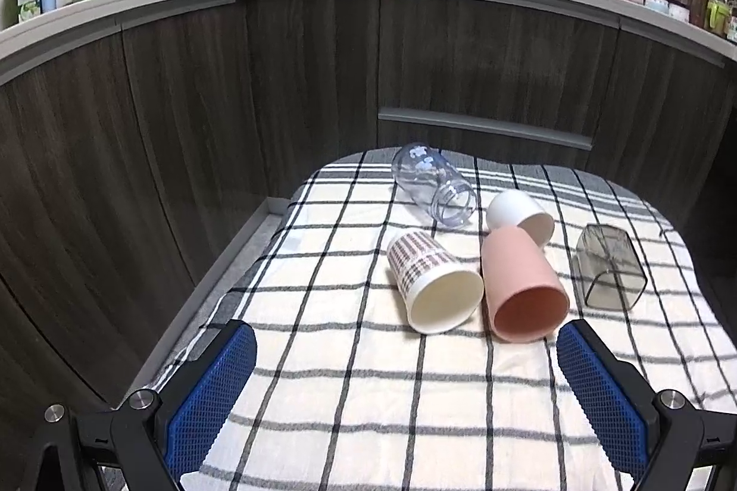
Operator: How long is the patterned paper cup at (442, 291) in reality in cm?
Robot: 9.8 cm
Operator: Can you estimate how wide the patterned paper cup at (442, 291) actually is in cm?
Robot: 6.4 cm
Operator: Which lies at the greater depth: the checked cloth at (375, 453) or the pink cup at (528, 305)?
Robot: the pink cup
